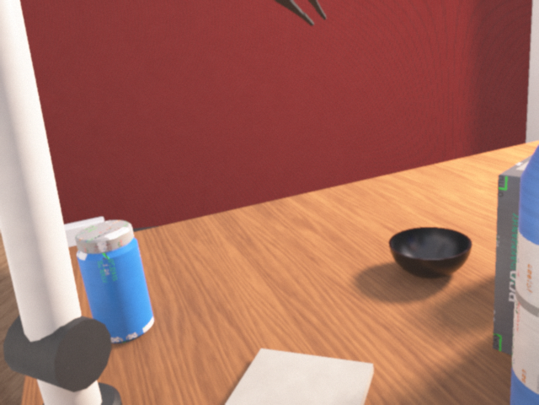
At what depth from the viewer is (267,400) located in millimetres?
434

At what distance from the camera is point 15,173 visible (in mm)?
340

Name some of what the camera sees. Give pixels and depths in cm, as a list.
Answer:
- bowl [430, 249]: 65.5 cm

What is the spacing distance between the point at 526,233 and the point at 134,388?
1.170ft

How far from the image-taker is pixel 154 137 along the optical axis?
325.7 cm

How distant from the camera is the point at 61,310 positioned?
1.222ft

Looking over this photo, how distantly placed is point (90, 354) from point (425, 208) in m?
0.580

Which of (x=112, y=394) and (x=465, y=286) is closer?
(x=112, y=394)

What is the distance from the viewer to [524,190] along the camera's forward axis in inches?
13.34

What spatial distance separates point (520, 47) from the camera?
3.006m

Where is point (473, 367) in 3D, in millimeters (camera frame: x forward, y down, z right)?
(457, 143, 177)

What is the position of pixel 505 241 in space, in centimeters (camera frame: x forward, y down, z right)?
(43.7, 3.2, 19.6)

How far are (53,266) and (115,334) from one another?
0.671 ft

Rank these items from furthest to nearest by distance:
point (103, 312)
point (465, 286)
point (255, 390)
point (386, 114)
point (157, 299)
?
point (386, 114) → point (157, 299) → point (465, 286) → point (103, 312) → point (255, 390)

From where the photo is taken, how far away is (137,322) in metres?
0.552

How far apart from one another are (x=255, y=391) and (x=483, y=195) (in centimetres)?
56.2

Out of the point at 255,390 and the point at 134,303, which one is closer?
the point at 255,390

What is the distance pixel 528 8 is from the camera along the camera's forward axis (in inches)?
115.54
